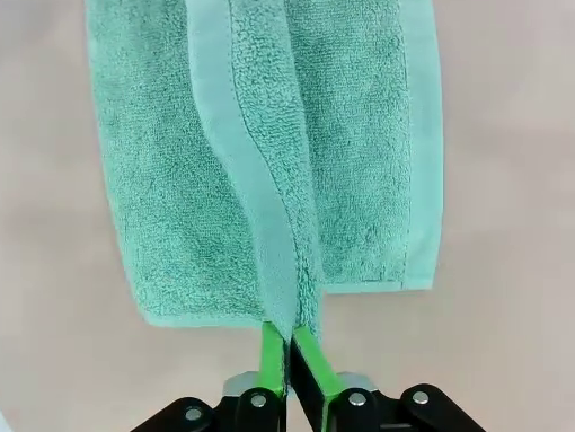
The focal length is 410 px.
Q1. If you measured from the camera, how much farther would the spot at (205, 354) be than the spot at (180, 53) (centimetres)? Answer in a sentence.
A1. The spot at (205, 354) is farther from the camera than the spot at (180, 53) by 6.5 cm.

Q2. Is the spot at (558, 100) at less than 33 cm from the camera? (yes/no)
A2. yes

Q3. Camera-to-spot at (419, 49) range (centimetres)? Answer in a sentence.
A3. Along the camera's viewing axis, the spot at (419, 49) is 18.7 cm out.

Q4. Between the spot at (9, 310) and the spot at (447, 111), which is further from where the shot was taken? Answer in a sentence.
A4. Of the spot at (447, 111) and the spot at (9, 310), the camera is farther from the spot at (9, 310).

